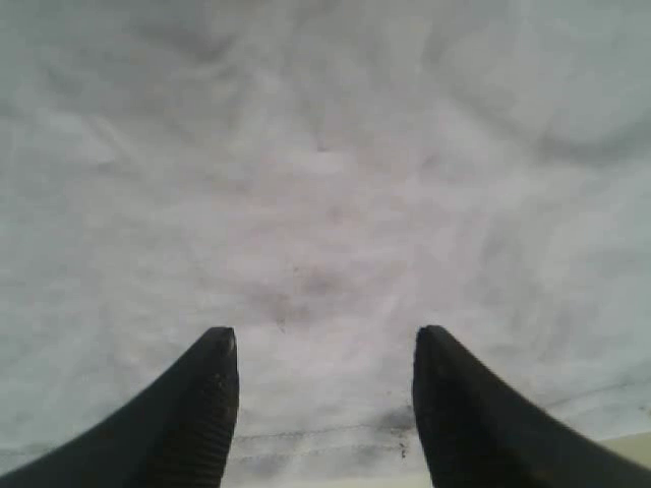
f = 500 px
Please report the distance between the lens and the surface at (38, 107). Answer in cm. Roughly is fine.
15 centimeters.
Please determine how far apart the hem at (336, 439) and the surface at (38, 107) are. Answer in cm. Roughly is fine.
15 centimeters.
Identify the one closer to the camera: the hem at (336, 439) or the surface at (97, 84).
The surface at (97, 84).
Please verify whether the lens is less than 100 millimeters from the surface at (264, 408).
Nope.
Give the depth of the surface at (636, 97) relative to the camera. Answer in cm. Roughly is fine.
16 centimeters.
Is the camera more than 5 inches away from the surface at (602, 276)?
Yep.
